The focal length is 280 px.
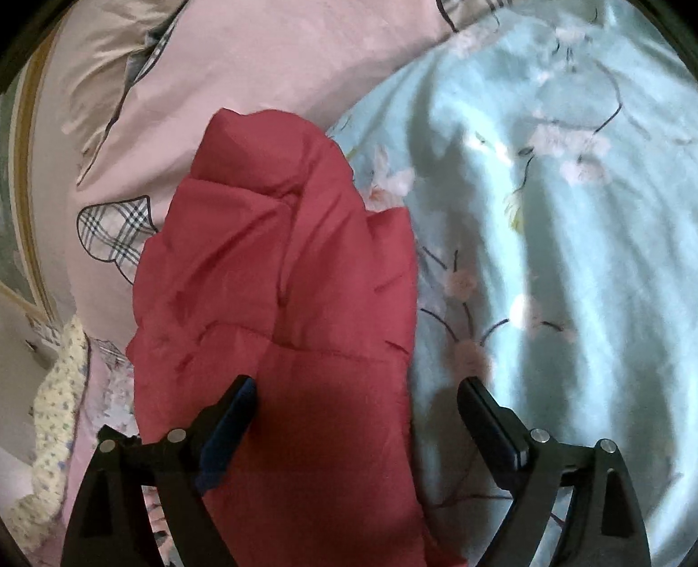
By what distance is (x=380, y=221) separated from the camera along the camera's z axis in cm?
14.1

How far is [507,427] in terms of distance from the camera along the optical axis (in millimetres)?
68

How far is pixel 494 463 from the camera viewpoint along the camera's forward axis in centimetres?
6.7

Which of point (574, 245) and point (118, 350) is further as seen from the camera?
point (118, 350)

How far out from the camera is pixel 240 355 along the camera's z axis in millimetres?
121

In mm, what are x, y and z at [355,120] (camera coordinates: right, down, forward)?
(5, -155, 230)

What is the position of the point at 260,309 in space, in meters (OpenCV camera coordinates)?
(-0.043, 0.012, 0.128)

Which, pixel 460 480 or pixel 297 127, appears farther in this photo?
pixel 297 127

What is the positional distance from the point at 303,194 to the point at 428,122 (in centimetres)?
10.3

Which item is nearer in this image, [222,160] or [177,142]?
[222,160]

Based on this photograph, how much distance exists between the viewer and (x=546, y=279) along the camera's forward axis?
95 millimetres

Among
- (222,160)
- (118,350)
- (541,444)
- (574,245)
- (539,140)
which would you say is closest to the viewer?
(541,444)

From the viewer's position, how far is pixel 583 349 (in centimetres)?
7.3

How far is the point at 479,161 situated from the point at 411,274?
7.7 centimetres

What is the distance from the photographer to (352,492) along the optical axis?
78 mm

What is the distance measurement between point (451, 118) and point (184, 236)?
18.9 cm

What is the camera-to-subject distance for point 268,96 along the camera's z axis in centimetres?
22.1

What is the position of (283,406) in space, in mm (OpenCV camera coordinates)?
(-27, 49, 101)

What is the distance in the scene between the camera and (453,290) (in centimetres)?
13.1

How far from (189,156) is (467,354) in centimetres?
32.5

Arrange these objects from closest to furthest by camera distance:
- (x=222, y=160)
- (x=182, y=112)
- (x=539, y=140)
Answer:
1. (x=539, y=140)
2. (x=222, y=160)
3. (x=182, y=112)

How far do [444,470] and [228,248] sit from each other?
0.16m

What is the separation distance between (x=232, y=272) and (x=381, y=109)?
0.18 metres
